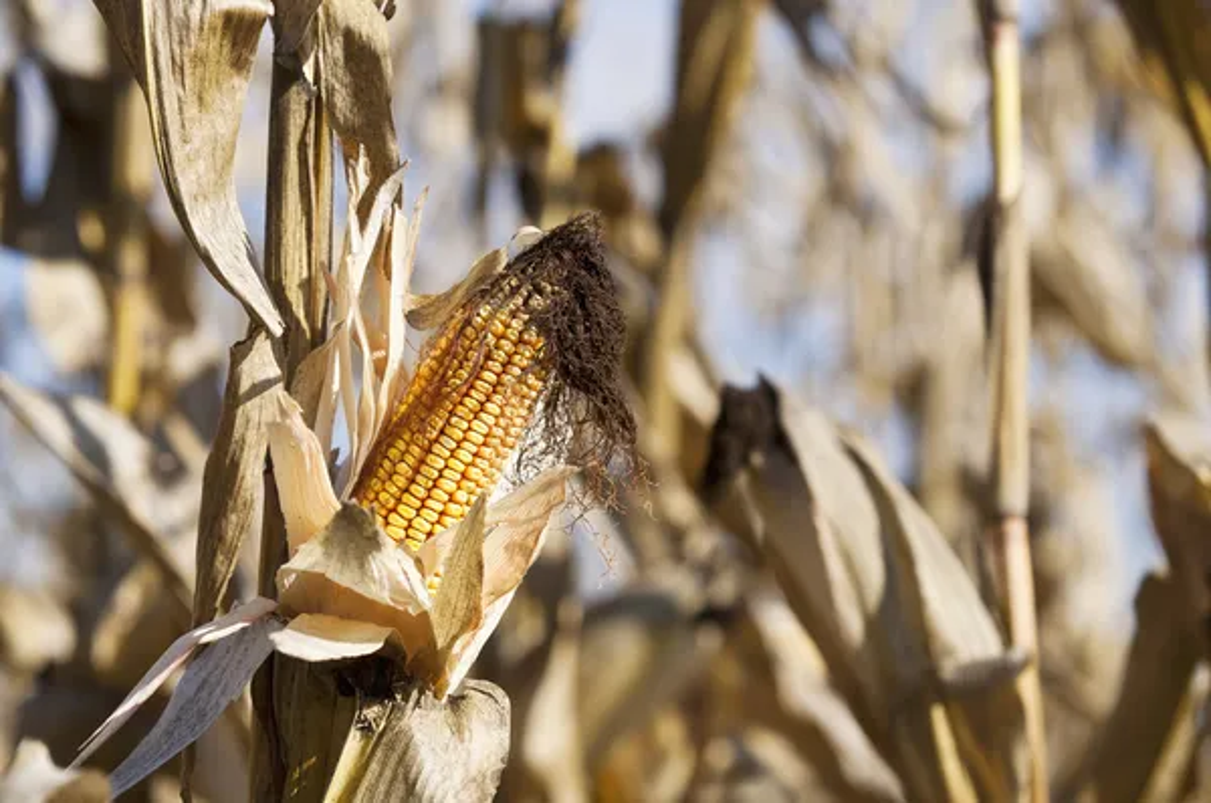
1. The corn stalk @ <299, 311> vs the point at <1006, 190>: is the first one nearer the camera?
yep
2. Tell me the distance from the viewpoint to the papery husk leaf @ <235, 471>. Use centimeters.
Around 79.7 centimeters.
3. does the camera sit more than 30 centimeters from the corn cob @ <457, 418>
yep
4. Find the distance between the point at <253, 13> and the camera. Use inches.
31.2 inches from the camera.
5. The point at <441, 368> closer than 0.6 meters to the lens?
nope
